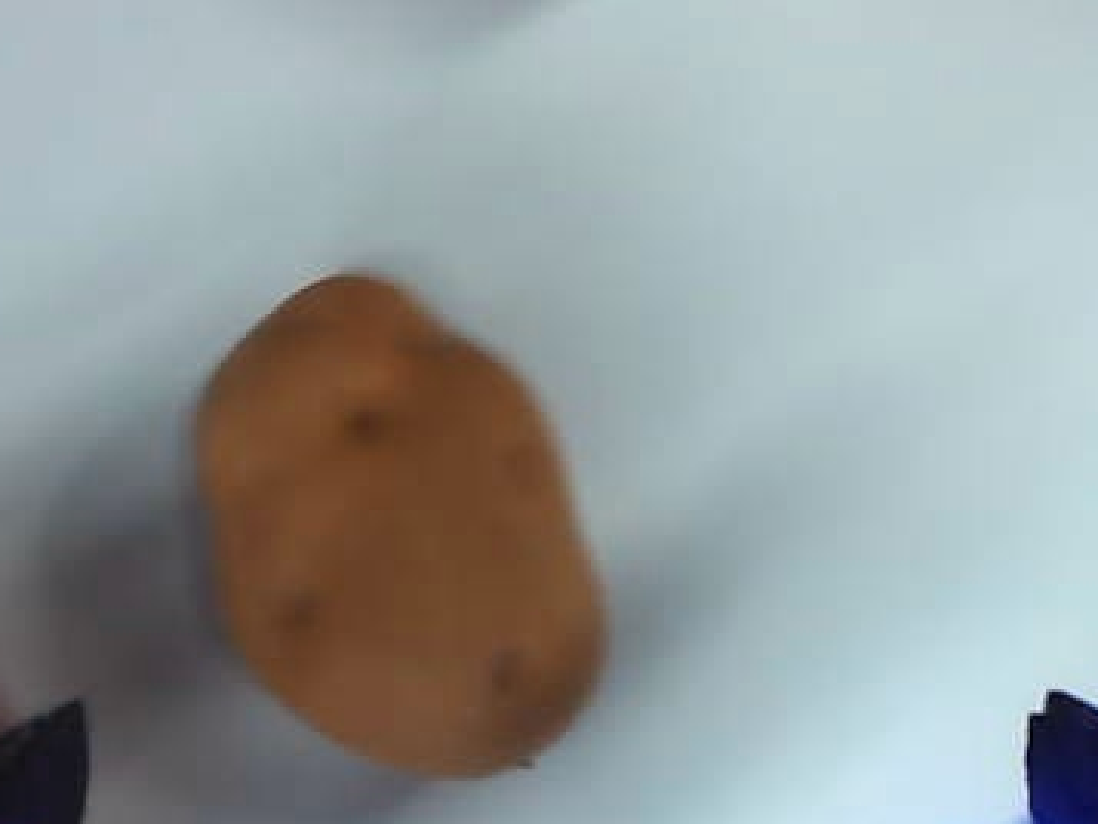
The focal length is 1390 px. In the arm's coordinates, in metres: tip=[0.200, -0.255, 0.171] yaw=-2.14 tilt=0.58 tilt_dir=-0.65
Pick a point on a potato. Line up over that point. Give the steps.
Potato: pixel (395, 521)
Where the gripper would land: (531, 757)
Gap right in the image ≈ -0.023 m
Gap up in the image ≈ 0.035 m
Image right, in the arm's axes = (cos(yaw), sin(yaw)) = (cos(-2.14), sin(-2.14)) = (-0.539, -0.842)
Image up, in the arm's axes = (-sin(yaw), cos(yaw)) = (0.842, -0.539)
Move = gap right · image right + gap up · image up = -0.023 · (-0.539, -0.842) + 0.035 · (0.842, -0.539) = (0.042, 0.001) m
Target = tip + move = (0.200, -0.255) + (0.042, 0.001) = (0.242, -0.254) m
Distance to move = √(0.042² + 0.001²) = 0.042 m
Already lined up (within 0.02 m)? 0.042 ≥ 0.02, so no
